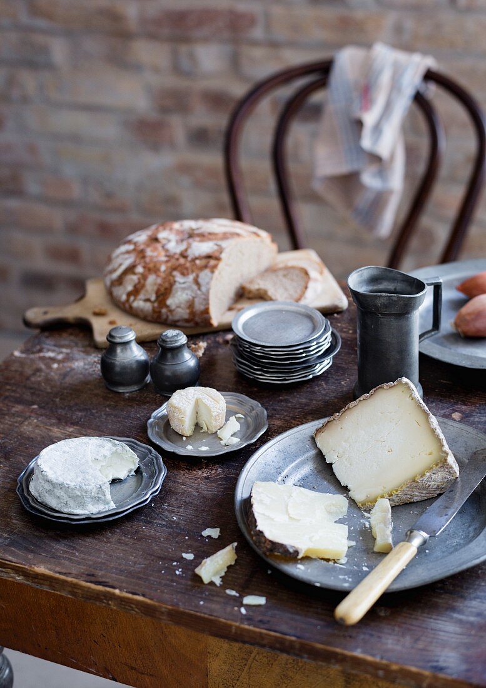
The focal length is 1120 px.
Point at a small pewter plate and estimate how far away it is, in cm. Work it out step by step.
Pixel: (118, 489)
Opposite edges: (25, 507), (165, 474)
Apparent size = √((165 - 25)² + (507 - 474)²) = 144 px
Real size ≈ 14.8 cm
Depth = focal length × real size / apparent size = 1120 × 14.8 / 144 = 115.1 cm
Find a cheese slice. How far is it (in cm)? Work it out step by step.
Pixel: (388, 446)
Opposite edges: (326, 420), (456, 476)
Apparent size = √((456 - 326)² + (476 - 420)²) = 142 px
Real size ≈ 14.3 cm
Depth = focal length × real size / apparent size = 1120 × 14.3 / 142 = 112.8 cm
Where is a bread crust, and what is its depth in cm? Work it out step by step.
Pixel: (176, 268)
Opposite edges: (112, 298), (266, 232)
Apparent size = √((266 - 112)² + (298 - 232)²) = 168 px
Real size ≈ 22.9 cm
Depth = focal length × real size / apparent size = 1120 × 22.9 / 168 = 152.7 cm
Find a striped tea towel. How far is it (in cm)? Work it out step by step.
Pixel: (366, 132)
Opposite edges: (355, 221), (378, 42)
Apparent size = √((378 - 355)² + (221 - 42)²) = 180 px
Real size ≈ 30.5 cm
Depth = focal length × real size / apparent size = 1120 × 30.5 / 180 = 189.8 cm
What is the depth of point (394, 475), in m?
1.118
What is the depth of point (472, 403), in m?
1.281
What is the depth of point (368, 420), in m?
1.158
